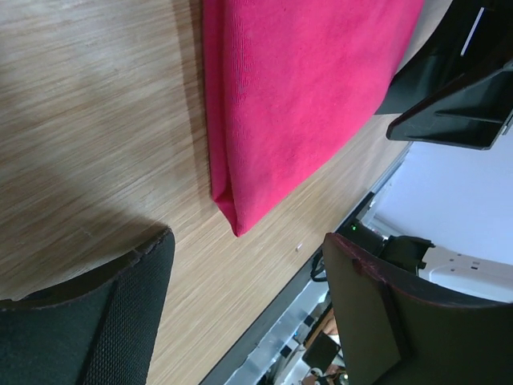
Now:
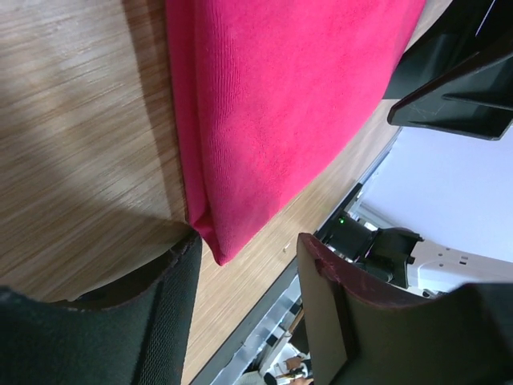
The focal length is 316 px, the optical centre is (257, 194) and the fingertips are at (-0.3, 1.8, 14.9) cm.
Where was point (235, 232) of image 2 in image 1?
[251, 203]
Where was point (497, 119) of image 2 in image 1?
[487, 131]
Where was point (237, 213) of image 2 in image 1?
[253, 186]
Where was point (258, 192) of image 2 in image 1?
[270, 171]
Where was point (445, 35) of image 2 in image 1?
[433, 57]
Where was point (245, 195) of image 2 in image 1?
[259, 171]
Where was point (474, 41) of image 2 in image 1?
[461, 60]
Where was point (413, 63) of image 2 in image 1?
[405, 82]
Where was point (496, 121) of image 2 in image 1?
[486, 133]
